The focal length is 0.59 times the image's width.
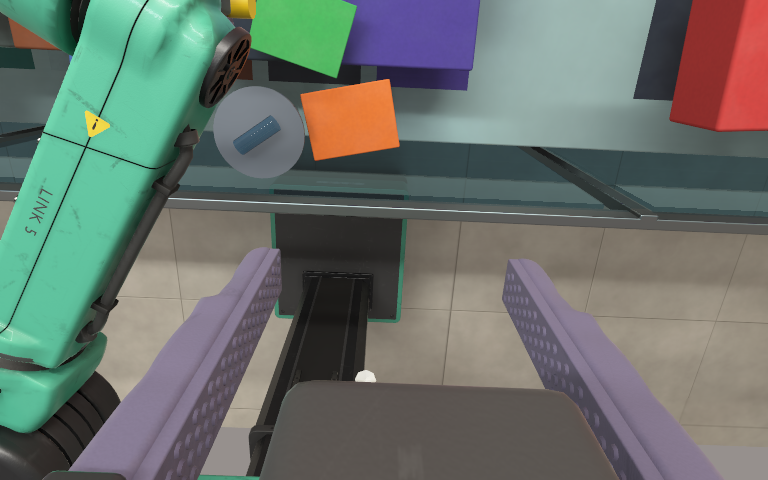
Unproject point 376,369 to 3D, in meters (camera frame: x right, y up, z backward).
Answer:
(-0.030, -0.510, -1.816)

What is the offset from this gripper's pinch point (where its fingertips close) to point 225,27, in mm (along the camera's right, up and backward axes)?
(-76, 110, -43)

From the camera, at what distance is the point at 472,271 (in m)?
1.659

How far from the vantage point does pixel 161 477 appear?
7.7 cm

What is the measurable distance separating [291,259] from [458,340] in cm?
75.7

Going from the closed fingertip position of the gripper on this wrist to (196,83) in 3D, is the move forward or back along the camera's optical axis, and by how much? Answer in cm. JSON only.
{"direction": "forward", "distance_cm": 3.1}

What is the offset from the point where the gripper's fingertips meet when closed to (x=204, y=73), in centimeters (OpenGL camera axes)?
(-8.1, 8.4, -3.0)

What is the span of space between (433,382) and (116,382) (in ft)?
4.146

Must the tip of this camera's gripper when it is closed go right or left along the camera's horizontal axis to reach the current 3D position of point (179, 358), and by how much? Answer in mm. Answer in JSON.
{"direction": "left", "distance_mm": 49}

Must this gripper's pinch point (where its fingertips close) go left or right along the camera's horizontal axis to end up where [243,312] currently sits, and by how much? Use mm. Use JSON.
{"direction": "left", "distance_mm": 41}

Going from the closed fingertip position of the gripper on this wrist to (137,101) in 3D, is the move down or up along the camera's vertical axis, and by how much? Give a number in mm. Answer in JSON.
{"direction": "up", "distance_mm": 73}

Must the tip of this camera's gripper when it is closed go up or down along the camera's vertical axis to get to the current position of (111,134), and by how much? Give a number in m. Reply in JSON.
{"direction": "up", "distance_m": 0.060}

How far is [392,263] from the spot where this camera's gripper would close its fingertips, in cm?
121.5

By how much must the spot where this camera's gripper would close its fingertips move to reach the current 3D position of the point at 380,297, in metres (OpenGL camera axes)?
(-0.014, -0.165, -1.256)

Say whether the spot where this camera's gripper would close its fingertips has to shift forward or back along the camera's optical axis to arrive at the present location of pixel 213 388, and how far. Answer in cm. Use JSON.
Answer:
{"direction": "back", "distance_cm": 7.0}

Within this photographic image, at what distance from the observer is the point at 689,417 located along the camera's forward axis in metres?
1.902

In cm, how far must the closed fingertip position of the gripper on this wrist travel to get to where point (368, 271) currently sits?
122.7

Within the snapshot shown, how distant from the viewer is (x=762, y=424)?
1.916 meters

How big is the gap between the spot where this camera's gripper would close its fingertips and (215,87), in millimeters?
124

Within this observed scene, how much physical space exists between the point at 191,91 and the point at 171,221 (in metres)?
1.535
